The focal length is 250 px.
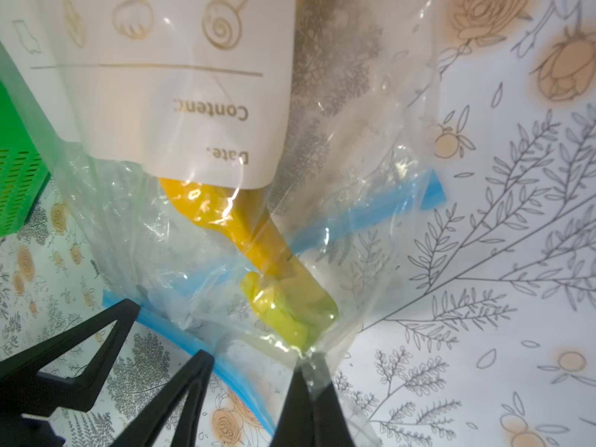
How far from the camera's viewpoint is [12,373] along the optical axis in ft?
0.525

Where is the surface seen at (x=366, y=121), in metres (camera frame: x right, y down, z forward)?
(0.034, -0.046, 0.121)

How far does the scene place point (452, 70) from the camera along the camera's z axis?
10.4cm

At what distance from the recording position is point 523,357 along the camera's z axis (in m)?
0.105

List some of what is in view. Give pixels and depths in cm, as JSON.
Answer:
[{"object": "white label", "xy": [162, 97], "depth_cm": 7.9}]

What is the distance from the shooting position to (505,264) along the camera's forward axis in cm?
10.4

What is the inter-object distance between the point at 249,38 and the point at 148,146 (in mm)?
48

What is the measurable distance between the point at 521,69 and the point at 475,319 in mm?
99

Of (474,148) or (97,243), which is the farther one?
(97,243)

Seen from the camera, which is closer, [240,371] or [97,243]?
[240,371]

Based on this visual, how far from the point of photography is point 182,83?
0.075 m

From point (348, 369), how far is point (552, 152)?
13.5 cm

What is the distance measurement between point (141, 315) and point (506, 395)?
254 mm

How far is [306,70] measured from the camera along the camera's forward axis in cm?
13.1

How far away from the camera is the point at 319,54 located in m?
0.127

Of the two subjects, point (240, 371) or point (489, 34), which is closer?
point (489, 34)

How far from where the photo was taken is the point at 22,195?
249 mm

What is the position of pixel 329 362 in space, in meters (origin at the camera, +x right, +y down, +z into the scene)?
(0.019, 0.077, 0.147)
